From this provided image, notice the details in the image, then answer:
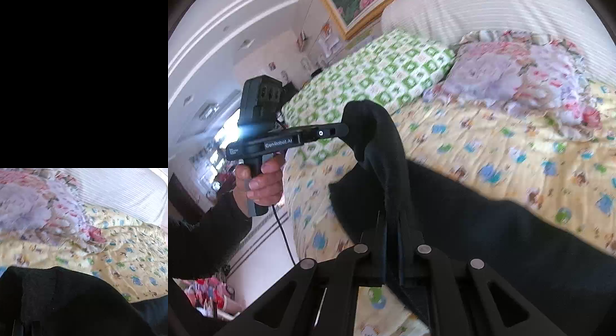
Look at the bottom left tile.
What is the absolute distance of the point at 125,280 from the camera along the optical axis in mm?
446

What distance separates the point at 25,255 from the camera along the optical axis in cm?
34.5

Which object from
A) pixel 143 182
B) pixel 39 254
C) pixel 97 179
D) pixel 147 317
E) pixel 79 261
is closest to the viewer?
pixel 147 317

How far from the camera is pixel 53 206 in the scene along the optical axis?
456 millimetres

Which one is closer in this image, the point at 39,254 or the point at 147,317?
the point at 147,317

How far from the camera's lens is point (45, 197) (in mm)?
452

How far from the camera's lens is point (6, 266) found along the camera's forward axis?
0.30 meters

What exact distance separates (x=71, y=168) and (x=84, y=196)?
13.2cm

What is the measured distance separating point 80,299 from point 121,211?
28.30 inches

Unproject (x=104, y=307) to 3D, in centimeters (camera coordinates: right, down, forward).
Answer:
(2.3, 5.4, 17.2)

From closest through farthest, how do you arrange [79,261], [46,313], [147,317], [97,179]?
1. [46,313]
2. [147,317]
3. [79,261]
4. [97,179]

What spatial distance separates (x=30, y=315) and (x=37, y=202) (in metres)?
0.37

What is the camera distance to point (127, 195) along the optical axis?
82.3cm

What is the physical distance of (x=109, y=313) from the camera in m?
0.17

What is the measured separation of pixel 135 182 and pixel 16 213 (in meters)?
0.67

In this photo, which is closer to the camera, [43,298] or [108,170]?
[43,298]

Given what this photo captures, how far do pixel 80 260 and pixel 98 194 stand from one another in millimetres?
403

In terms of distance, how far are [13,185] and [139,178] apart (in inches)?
26.53

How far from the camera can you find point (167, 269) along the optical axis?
0.64 meters

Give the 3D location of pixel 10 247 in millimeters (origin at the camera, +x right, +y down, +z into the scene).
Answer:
(-150, -12, 341)

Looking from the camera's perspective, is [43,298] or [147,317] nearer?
[43,298]

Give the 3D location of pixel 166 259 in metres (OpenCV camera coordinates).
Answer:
(0.371, 0.018, 0.718)

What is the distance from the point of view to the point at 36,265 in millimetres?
340
